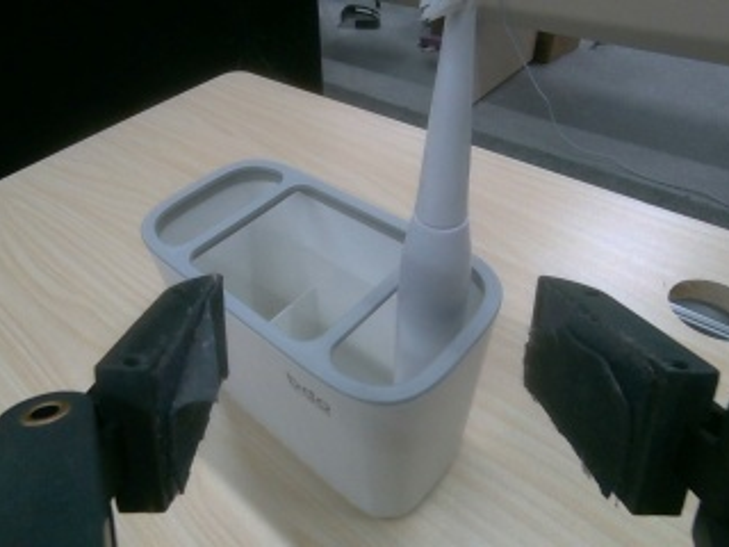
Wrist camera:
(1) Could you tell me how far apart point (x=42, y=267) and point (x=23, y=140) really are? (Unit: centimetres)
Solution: About 73.5 cm, straight-line.
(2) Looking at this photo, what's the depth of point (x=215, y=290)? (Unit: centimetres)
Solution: It's roughly 8.9 cm from the lens.
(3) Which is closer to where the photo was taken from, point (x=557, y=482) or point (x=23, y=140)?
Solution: Point (x=557, y=482).
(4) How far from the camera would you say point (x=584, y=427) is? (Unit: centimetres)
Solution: The depth is 8.2 cm.
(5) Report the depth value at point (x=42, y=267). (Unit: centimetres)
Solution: Approximately 35.8 cm.
